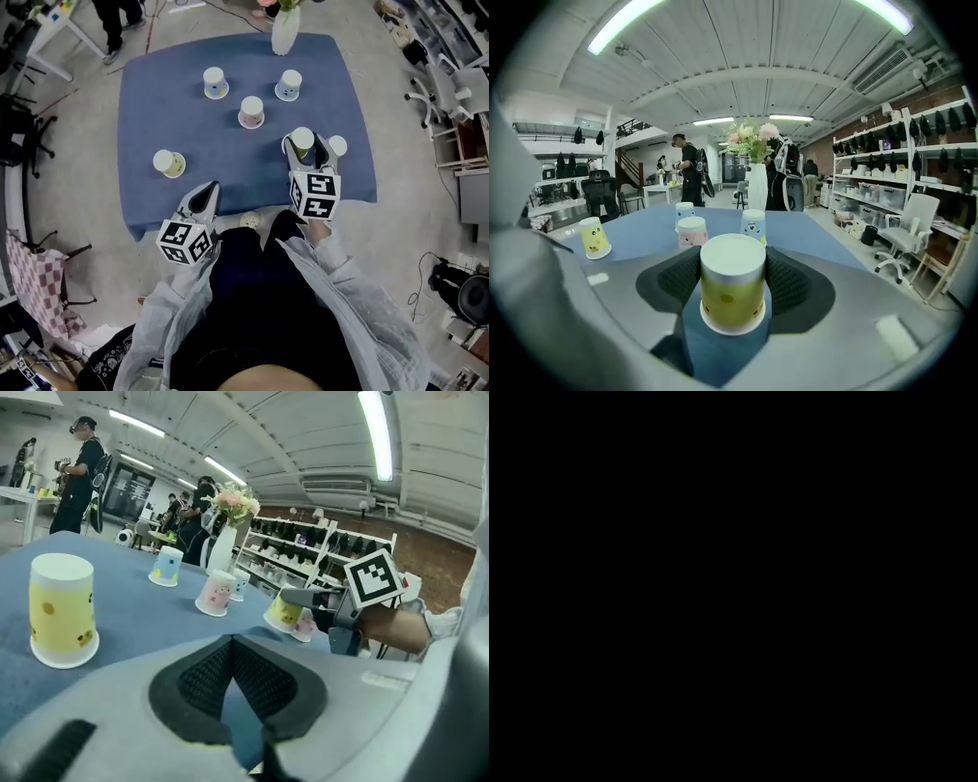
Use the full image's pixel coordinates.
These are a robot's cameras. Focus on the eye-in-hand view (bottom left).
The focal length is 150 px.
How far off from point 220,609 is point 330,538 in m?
2.55

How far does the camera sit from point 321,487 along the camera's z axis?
2248 millimetres

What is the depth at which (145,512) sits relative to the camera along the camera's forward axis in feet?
9.46

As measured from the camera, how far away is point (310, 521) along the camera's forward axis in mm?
2829

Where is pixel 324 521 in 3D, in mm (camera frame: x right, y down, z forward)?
(1478, -1130, 2343)

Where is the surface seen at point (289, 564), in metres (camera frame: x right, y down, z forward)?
(0.857, -0.408, 2.710)

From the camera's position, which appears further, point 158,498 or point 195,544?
point 158,498

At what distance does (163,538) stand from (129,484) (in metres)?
4.65

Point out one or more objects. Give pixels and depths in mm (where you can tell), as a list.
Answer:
- yellow cup (62, 607)
- pinkish cup (304, 628): 342 mm
- yellow-green cup (284, 610): 273 mm

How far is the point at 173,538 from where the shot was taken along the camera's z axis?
159.3 cm

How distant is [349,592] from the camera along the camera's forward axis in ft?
0.61

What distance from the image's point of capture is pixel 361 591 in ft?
0.56

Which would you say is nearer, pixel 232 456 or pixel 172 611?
pixel 172 611

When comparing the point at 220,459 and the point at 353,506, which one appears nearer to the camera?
the point at 353,506

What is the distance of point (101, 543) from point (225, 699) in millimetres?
555

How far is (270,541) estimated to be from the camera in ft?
10.34

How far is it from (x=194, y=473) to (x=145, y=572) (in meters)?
5.53

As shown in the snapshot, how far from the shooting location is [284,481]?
2974mm
